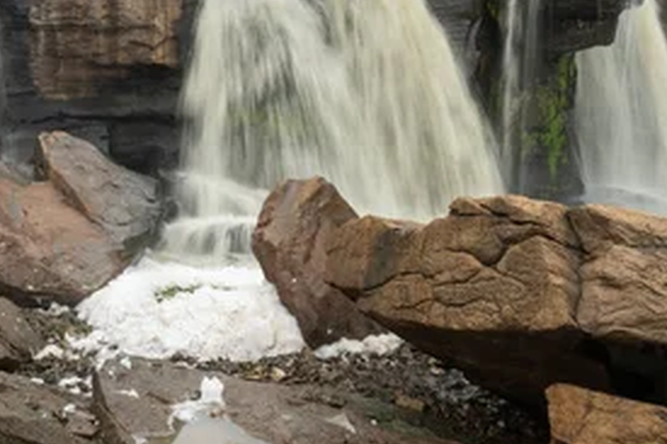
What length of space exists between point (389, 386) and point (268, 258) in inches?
83.3

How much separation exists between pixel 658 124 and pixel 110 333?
16039mm

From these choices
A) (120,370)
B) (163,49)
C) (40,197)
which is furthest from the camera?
(163,49)

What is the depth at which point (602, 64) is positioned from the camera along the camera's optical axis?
65.7ft

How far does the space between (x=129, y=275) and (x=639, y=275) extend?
243 inches

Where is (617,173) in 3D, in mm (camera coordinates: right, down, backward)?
(6175, -1086, -20206)

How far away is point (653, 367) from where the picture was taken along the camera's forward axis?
4873 mm

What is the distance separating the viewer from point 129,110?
14.0 m

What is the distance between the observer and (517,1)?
16.1 meters

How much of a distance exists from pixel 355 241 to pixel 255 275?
383cm

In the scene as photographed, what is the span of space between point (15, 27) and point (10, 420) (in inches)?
360

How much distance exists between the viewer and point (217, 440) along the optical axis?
5.46 meters

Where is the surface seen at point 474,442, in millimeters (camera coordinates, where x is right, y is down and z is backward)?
(931, 1495, -6114)

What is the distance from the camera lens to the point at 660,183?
2047 centimetres

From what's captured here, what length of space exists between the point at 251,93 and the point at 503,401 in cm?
872

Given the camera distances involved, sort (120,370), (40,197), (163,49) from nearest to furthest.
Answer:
(120,370) < (40,197) < (163,49)

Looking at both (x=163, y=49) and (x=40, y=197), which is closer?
(x=40, y=197)

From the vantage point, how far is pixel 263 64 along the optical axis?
14.4 meters

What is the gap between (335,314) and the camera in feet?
25.8

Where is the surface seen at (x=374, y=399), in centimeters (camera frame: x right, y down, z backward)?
(29, 132, -661)

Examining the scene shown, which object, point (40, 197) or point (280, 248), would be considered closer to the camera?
point (280, 248)

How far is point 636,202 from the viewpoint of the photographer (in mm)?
18925

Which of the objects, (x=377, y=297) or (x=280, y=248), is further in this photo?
(x=280, y=248)
